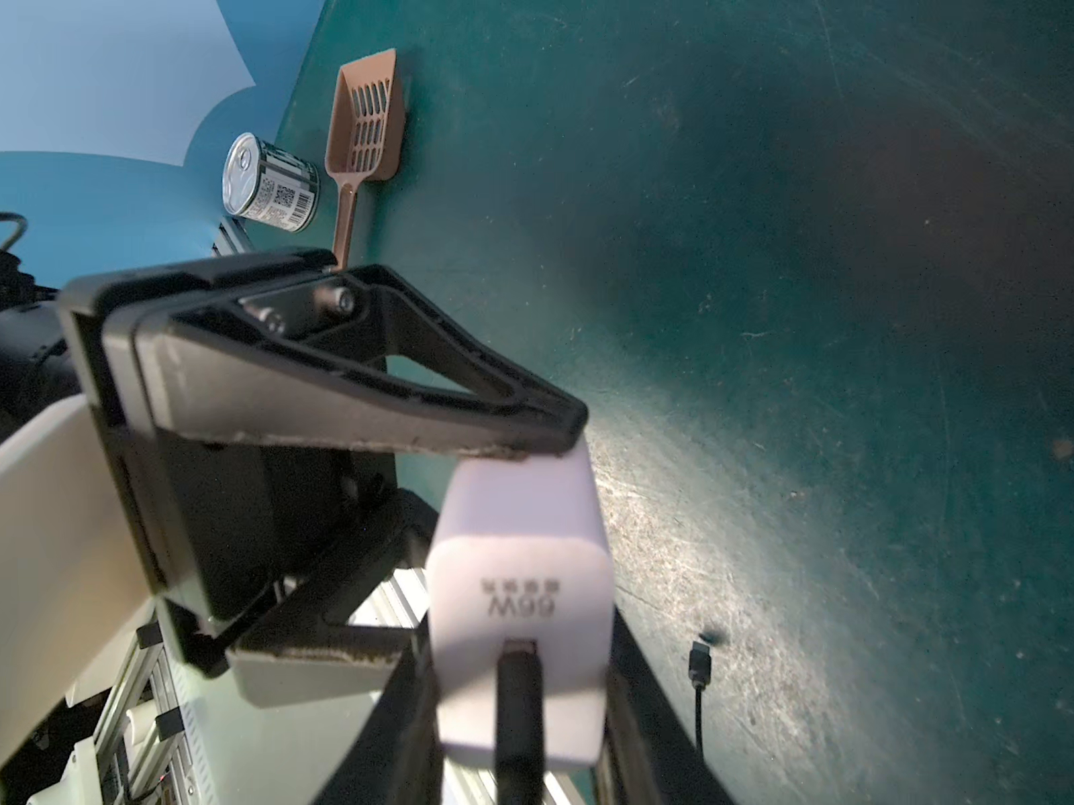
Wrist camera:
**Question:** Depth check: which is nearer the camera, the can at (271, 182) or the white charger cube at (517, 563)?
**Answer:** Pretty sure it's the white charger cube.

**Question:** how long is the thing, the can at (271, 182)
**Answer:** Best guess, 97 mm.

